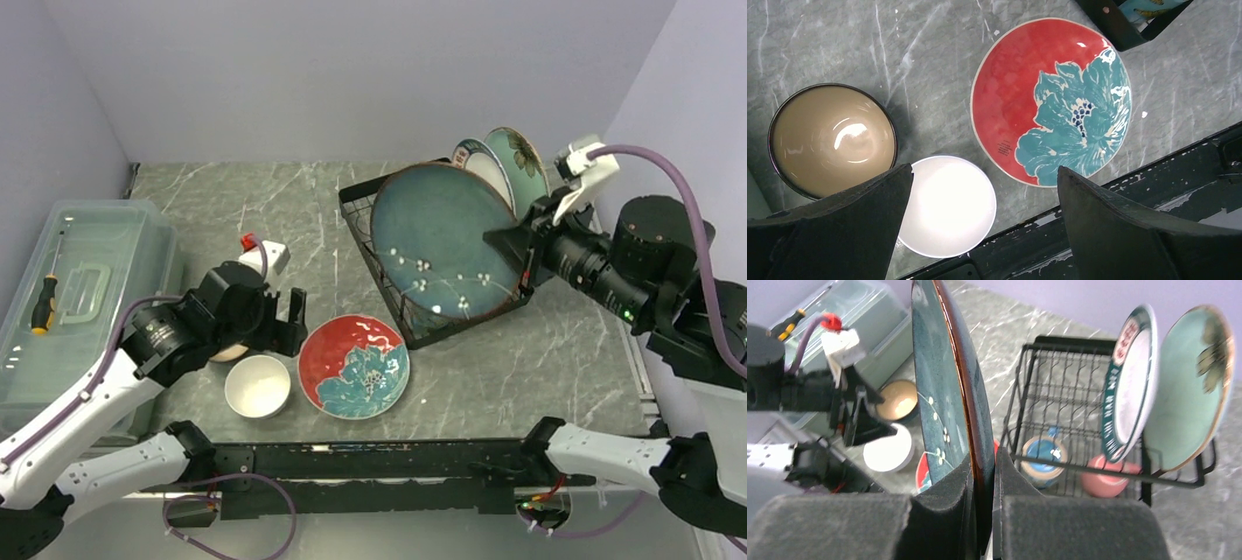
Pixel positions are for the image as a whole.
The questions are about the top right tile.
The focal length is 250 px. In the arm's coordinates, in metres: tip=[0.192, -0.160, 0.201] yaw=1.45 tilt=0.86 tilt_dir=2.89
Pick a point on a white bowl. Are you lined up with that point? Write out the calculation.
White bowl: pixel (948, 204)
Spot straight below the gripper: (967, 148)
Gap right in the picture ≈ -0.025 m
Gap up in the picture ≈ -0.073 m
Picture right, in the arm's axes = (cos(yaw), sin(yaw)) = (cos(1.45), sin(1.45)) = (0.121, 0.993)
Picture up, in the arm's axes = (-sin(yaw), cos(yaw)) = (-0.993, 0.121)
Move = gap right · picture right + gap up · picture up = -0.025 · (0.121, 0.993) + (-0.073) · (-0.993, 0.121) = (0.069, -0.034) m
Target = tip + move = (0.192, -0.160) + (0.069, -0.034) = (0.261, -0.194) m
Distance to move = √(0.069² + (-0.034)²) = 0.077 m
Lined up (within 0.02 m)? 0.077 ≥ 0.02, so no
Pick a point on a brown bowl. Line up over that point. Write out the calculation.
Brown bowl: pixel (831, 137)
Spot straight below the gripper: (967, 148)
Gap right in the picture ≈ -0.162 m
Gap up in the picture ≈ 0.014 m
Picture right, in the arm's axes = (cos(yaw), sin(yaw)) = (cos(1.45), sin(1.45)) = (0.121, 0.993)
Picture up, in the arm's axes = (-sin(yaw), cos(yaw)) = (-0.993, 0.121)
Move = gap right · picture right + gap up · picture up = -0.162 · (0.121, 0.993) + 0.014 · (-0.993, 0.121) = (-0.034, -0.159) m
Target = tip + move = (0.192, -0.160) + (-0.034, -0.159) = (0.158, -0.319) m
Distance to move = √((-0.034)² + (-0.159)²) = 0.163 m
Already lined up (within 0.02 m)? 0.163 ≥ 0.02, so no
